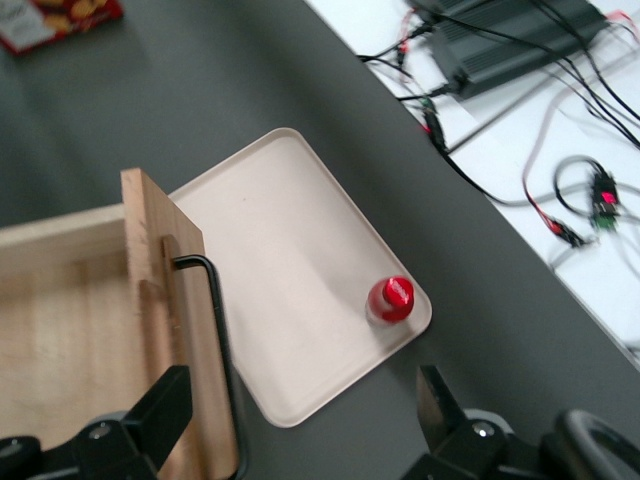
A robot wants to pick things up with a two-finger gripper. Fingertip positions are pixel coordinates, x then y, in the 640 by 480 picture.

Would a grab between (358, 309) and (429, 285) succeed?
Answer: Yes

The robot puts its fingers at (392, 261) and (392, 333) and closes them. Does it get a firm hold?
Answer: Yes

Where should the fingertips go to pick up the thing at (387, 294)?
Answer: [[371, 278], [412, 323]]

